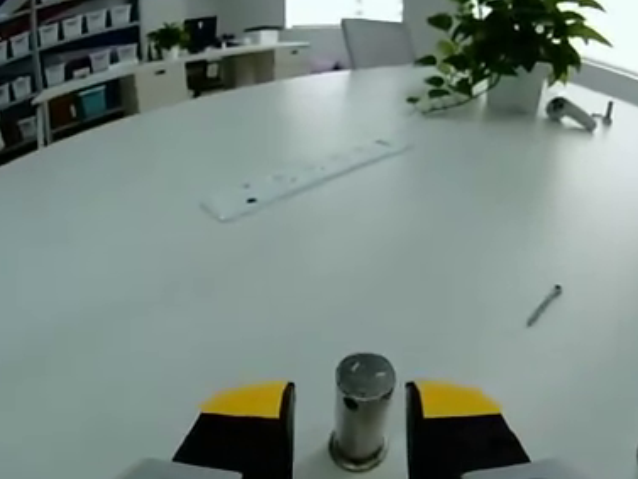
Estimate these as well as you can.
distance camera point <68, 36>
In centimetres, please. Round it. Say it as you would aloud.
Three hundred ten centimetres.

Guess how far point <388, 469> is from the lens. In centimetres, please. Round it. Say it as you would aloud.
Fourteen centimetres.

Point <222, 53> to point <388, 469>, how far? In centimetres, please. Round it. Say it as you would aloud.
Three hundred thirteen centimetres.

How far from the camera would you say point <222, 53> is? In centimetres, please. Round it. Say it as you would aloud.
Two hundred sixty-five centimetres.

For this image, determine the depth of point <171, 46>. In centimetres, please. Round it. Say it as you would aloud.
Two hundred forty-nine centimetres.

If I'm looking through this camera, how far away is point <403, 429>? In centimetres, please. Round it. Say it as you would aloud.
Fifteen centimetres.

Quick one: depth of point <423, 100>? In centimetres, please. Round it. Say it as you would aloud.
Seventy-two centimetres.

